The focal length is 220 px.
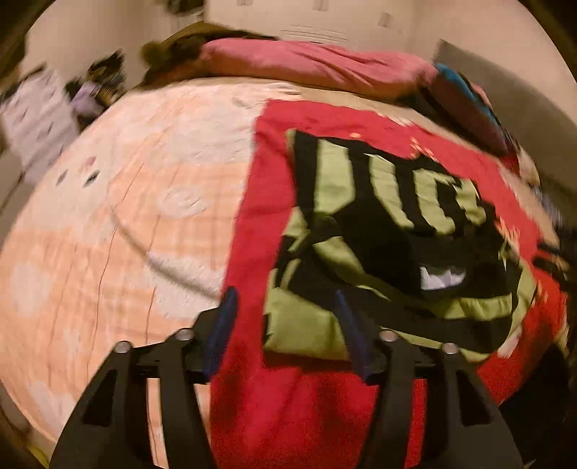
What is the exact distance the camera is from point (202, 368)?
61mm

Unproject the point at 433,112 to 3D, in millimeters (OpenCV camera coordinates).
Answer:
(609, -518, 659)

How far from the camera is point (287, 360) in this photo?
150mm

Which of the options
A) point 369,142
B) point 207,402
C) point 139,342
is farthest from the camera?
point 369,142

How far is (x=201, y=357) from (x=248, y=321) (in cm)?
10.1

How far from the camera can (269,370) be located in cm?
14.4

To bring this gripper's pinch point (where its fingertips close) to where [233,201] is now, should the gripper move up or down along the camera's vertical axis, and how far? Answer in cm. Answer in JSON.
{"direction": "up", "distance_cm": 8.0}

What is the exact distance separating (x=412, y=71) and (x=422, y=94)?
110mm

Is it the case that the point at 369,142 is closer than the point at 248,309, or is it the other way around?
the point at 248,309

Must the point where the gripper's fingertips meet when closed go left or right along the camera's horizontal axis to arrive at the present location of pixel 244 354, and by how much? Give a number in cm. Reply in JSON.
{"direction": "left", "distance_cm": 3.1}

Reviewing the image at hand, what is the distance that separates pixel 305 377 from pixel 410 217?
23.1 cm

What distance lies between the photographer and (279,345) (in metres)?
0.134

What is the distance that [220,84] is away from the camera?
1.981 ft

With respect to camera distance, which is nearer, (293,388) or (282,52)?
(293,388)

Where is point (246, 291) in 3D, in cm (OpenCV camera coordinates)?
(-3.3, 4.5, 17.8)

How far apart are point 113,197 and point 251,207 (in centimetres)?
22.0

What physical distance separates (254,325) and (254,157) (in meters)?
0.230

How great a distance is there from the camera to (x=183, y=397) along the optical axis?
4.5 centimetres

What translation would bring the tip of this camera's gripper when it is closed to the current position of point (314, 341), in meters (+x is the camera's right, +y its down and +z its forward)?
(0.018, 0.033, 0.002)

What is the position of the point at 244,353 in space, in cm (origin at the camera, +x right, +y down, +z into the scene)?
(-3.2, 8.8, 14.9)

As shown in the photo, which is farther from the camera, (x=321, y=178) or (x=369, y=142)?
(x=369, y=142)

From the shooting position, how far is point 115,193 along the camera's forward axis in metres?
0.260

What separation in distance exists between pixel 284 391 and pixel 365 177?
270 millimetres

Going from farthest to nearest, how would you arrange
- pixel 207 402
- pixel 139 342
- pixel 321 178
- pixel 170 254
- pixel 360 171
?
pixel 360 171
pixel 321 178
pixel 170 254
pixel 139 342
pixel 207 402

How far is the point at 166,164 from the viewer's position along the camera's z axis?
0.306 m

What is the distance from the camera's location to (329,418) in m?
0.125

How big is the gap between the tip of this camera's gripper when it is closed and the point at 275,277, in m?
0.056
